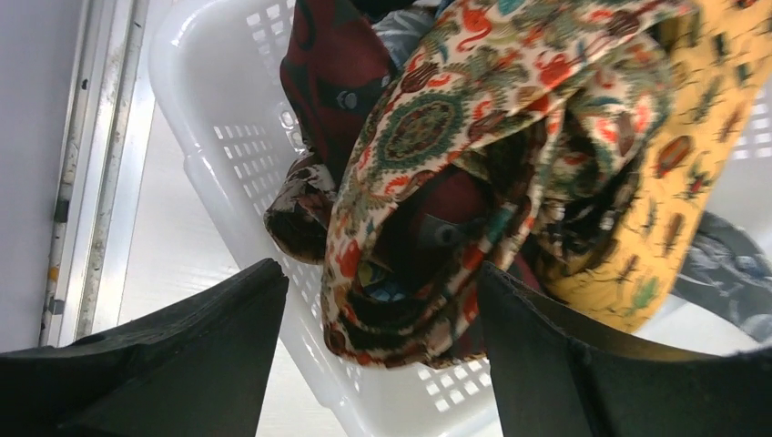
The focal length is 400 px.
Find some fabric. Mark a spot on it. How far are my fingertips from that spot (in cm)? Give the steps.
Where the fingertips would meet: pixel (378, 266), depth ≈ 14.9 cm
Fabric: pixel (521, 105), depth ≈ 14.6 cm
Forward = object depth - fingertip depth = 14.6 - 14.9 = -0.3 cm
Right of the fingertips ≈ 5.3 cm
Down from the fingertips ≈ -6.0 cm
Total distance = sqrt(forward^2 + right^2 + down^2) = sqrt((-0.3)^2 + 5.3^2 + (-6.0)^2) = 8.0 cm
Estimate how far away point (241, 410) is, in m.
0.11
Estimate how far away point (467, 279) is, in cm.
16.4
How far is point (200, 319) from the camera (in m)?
0.09
